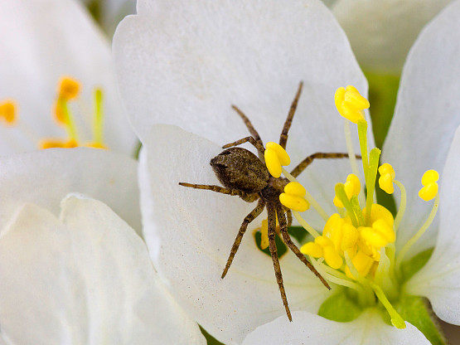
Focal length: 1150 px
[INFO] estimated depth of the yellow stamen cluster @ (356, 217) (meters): 0.063
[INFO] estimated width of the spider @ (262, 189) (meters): 0.010
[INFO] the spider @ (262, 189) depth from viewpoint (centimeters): 6.6
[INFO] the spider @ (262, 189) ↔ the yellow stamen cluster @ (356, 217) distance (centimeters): 0.6
